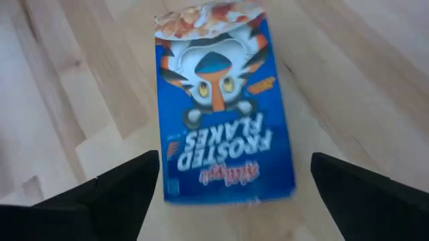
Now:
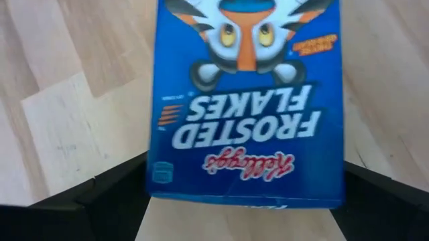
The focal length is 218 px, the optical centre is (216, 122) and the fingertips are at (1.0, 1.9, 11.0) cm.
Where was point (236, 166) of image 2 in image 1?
[220, 177]
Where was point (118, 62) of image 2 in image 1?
[137, 111]
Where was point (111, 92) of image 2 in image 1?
[134, 133]
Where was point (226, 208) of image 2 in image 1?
[225, 209]
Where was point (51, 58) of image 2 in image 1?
[91, 115]
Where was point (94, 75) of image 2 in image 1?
[122, 122]
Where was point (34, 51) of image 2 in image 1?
[81, 112]
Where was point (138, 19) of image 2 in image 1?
[147, 78]
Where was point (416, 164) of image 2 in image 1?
[369, 155]
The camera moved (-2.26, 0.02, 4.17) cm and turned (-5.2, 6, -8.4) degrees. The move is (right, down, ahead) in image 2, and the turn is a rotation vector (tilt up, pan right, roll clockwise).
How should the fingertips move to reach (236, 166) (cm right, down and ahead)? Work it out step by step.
In image 1: (220, 177)
Lens distortion: small
Corrected for the turn = (220, 177) rotated by (5.2, -6, 8.4) degrees = (191, 155)
Shift in x = 191 - 236 = -45 px
Pixels from centre = 191 - 216 = -25 px
Depth = (focal length × move right - pixels from centre × move ahead) / shift = (218 × (-2.26) - (-25) × 4.17) / (-45) = (-492.68 - (-104.25)) / (-45) = -388.43 / (-45) = 8.6 cm
Right of the camera = (x - centre x) × depth / focal length = (236 - 216) × 8.6 / 218 = 0.8 cm
Down from the camera = (y - centre y) × depth / focal length = (166 - 122) × 8.6 / 218 = 1.7 cm
From the fingertips = (right, down, depth) - fingertips = (0.8, 1.7, 8.6) - (1.0, 1.9, 11.0) = (-0.2, -0.2, -2.4) cm
Is that point where the fingertips would close? yes
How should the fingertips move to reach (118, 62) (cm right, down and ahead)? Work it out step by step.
In image 1: (137, 111)
Lens distortion: small
Corrected for the turn = (137, 111) rotated by (5.2, -6, 8.4) degrees = (113, 76)
Shift in y = 76 - 62 = 14 px
Pixels from centre = 76 - 122 = -46 px
Depth = (focal length × move down - pixels from centre × move ahead) / shift = (218 × 0.02 - (-46) × 4.17) / 14 = (4.36 - (-191.82)) / 14 = 196.18 / 14 = 14.0 cm
Right of the camera = (x - centre x) × depth / focal length = (118 - 216) × 14.0 / 218 = -6.3 cm
Down from the camera = (y - centre y) × depth / focal length = (62 - 122) × 14.0 / 218 = -3.9 cm
From the fingertips = (right, down, depth) - fingertips = (-6.3, -3.9, 14.0) - (1.0, 1.9, 11.0) = (-7.3, -5.8, 3.0) cm
Is that point where the fingertips would close? no
